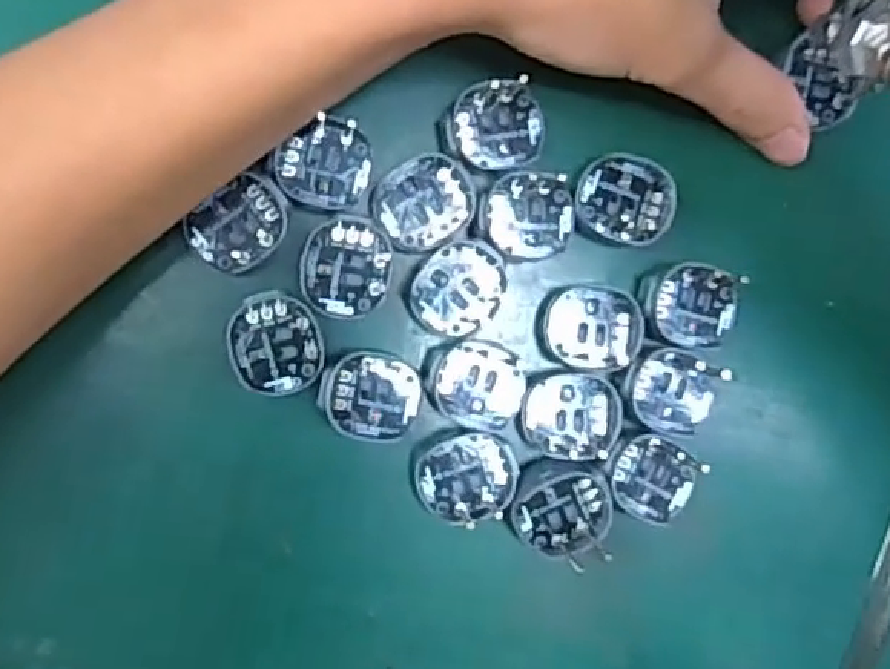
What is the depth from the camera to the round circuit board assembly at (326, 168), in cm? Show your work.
Edge pixels: (268, 163), (372, 163)
True span across the view ≈ 2.8 cm
Span in the image = 372 - 268 = 104 px
Focal length ≈ 910 px
Depth = focal length * true span / span in the image = 910 * 2.8 / 104 = 24.5 cm
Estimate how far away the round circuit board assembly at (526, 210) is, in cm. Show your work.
Edge pixels: (477, 215), (574, 215)
True span across the view ≈ 2.8 cm
Span in the image = 574 - 477 = 97 px
Depth = focal length * true span / span in the image = 910 * 2.8 / 97 = 26.3 cm
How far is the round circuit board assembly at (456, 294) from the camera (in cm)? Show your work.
Edge pixels: (408, 289), (506, 289)
True span across the view ≈ 2.8 cm
Span in the image = 506 - 408 = 98 px
Depth = focal length * true span / span in the image = 910 * 2.8 / 98 = 26.0 cm
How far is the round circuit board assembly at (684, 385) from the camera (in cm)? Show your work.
Edge pixels: (624, 380), (732, 380)
True span across the view ≈ 3.2 cm
Span in the image = 732 - 624 = 108 px
Depth = focal length * true span / span in the image = 910 * 3.2 / 108 = 27.0 cm
